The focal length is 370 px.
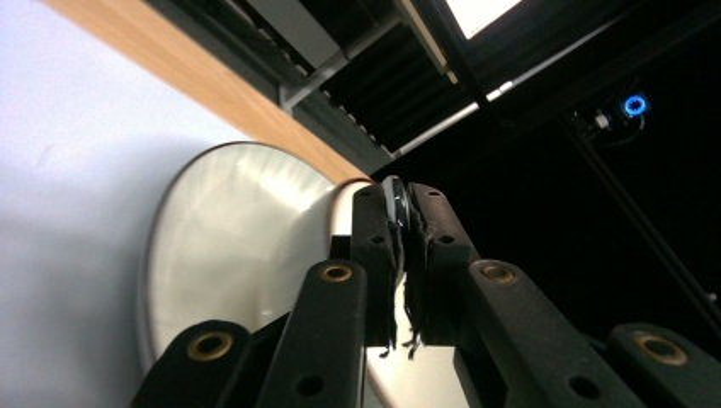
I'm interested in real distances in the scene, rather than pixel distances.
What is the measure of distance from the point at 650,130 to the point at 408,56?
4.511ft

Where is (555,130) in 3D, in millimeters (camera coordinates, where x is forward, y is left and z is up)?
(1367, -724, 277)

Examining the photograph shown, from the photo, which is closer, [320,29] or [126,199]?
[126,199]

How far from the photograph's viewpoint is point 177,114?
0.645ft

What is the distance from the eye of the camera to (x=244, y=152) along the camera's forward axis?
0.594 feet

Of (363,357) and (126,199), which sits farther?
(126,199)

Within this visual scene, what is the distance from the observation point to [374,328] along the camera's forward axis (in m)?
0.080

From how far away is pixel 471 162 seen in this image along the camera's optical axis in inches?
54.70

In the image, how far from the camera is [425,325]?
0.083 m

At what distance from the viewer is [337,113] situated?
254.4 centimetres

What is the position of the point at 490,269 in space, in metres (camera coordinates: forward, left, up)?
(0.073, -0.026, -0.013)

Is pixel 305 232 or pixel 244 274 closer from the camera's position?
pixel 305 232

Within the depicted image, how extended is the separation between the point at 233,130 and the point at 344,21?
1906 mm

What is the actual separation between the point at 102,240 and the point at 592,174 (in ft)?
4.692

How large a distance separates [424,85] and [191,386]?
256.7cm

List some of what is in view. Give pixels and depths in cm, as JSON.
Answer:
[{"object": "saucer", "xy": [228, 247], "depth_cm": 16.7}]

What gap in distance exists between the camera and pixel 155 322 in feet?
0.353

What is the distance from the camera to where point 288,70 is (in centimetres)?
208.9
